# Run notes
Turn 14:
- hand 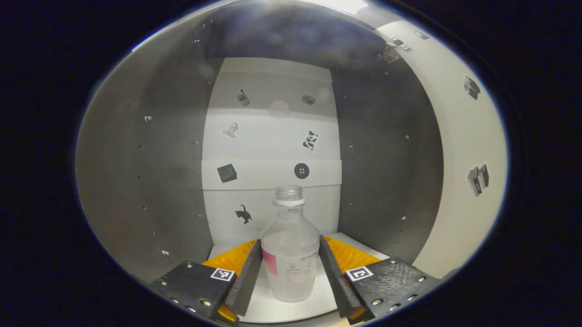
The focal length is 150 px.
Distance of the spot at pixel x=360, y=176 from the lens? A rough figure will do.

Approx. 341mm

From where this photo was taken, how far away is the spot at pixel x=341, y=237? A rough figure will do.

Approx. 369mm

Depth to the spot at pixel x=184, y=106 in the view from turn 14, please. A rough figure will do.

Approx. 176mm

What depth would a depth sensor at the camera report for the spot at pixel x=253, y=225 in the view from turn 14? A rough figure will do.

Approx. 333mm

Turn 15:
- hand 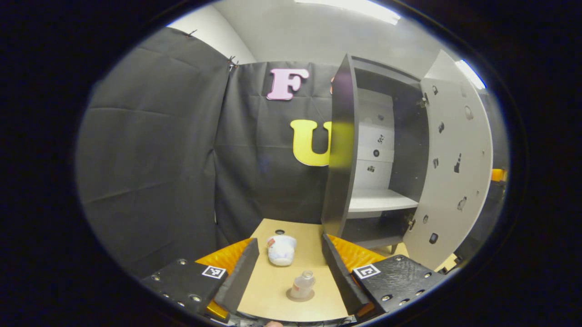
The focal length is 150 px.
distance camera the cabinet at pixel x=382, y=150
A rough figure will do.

Approx. 722mm

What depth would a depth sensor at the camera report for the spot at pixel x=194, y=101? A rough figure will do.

Approx. 661mm

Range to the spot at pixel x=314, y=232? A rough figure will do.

Approx. 879mm

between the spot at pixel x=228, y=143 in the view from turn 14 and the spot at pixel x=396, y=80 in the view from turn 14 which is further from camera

The spot at pixel x=228, y=143 in the view from turn 14

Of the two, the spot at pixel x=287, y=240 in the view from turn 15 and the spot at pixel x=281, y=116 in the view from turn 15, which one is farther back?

The spot at pixel x=281, y=116 in the view from turn 15

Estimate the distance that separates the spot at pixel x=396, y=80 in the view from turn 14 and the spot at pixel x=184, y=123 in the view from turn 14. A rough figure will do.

Approx. 416mm

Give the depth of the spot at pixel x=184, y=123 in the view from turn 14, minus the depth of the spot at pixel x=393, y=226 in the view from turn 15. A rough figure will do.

-425mm

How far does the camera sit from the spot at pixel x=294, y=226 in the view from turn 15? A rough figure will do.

Approx. 957mm

